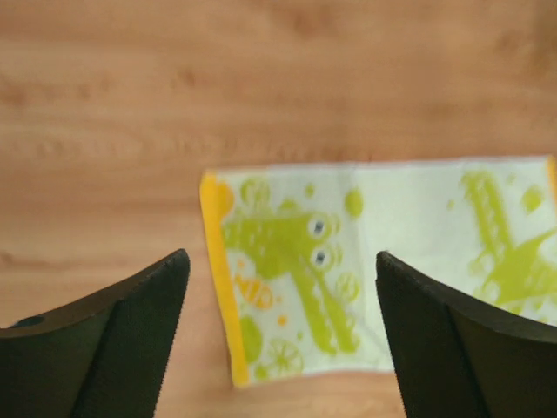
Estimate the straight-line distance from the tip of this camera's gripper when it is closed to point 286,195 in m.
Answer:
0.25

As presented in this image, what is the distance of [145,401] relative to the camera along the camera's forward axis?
0.10 m

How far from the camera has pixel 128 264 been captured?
356 mm

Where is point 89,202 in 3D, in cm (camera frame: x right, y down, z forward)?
(-20.6, -1.0, 35.6)

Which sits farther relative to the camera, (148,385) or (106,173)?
(106,173)

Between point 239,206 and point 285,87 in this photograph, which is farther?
point 285,87

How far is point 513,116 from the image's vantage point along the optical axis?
1.555 feet

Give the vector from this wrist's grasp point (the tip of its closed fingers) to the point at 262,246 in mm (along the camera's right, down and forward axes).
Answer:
(-24, 19, 234)

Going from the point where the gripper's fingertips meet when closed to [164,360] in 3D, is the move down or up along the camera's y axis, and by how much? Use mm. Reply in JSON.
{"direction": "down", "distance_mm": 32}

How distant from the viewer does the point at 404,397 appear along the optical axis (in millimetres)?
114

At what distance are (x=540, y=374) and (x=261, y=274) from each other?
336mm

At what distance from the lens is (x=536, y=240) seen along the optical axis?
1.490 feet

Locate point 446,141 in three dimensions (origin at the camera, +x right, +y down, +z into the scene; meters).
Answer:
(0.216, -0.093, 0.449)

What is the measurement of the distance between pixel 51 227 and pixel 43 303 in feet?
0.25

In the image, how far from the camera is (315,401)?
1.232ft

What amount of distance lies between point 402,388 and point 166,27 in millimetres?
433

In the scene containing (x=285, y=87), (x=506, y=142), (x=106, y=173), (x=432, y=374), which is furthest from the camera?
(x=506, y=142)

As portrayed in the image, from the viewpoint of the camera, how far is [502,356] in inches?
2.48

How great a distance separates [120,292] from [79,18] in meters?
0.41

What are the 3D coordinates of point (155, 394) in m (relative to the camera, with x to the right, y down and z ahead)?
(-0.043, 0.061, 0.112)

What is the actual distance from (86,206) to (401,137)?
0.38 metres

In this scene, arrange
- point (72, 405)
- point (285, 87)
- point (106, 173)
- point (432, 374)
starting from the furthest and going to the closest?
point (285, 87) → point (106, 173) → point (432, 374) → point (72, 405)

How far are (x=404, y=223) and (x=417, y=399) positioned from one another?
339 millimetres

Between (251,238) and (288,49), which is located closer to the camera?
(251,238)

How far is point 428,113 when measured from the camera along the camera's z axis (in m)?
0.45

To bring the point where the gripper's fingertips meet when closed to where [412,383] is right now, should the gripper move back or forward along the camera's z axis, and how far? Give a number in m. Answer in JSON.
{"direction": "back", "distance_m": 0.044}

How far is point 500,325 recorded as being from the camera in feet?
0.24
